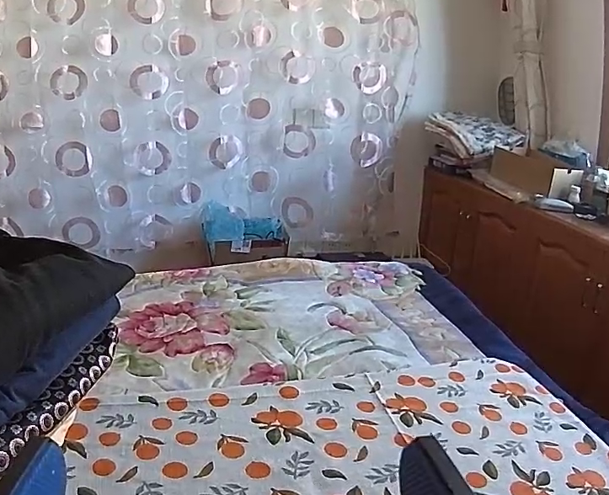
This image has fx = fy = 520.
Operator: Under 0.85 meters from the camera, the surface at [515, 203]? Answer yes or no.
Robot: no
Operator: How far is the surface at [87, 147] to the surface at [148, 439]? Tell me briefly.
Robot: ~1.7 meters
Operator: Depth-wise, the surface at [148, 439] or the surface at [462, 5]: which comes first? Tell me briefly.
Robot: The surface at [148, 439].
Operator: Which would the camera see as farther away: the surface at [98, 6] or the surface at [343, 210]? Tell me briefly.
Robot: Probably the surface at [343, 210].
Operator: Looking at this photo, what's the depth of the surface at [87, 147]? Tell me briefly.
Robot: Estimated at 1.9 meters.
Operator: Not the pixel distance, the real one: how far is the surface at [98, 6] from the surface at [515, 203]? Tell me briefly.
Robot: Best guess: 1.7 meters.
Operator: What's the z-distance of the surface at [149, 151] from the camera? Tell me briefly.
Robot: It's 1.9 meters away.
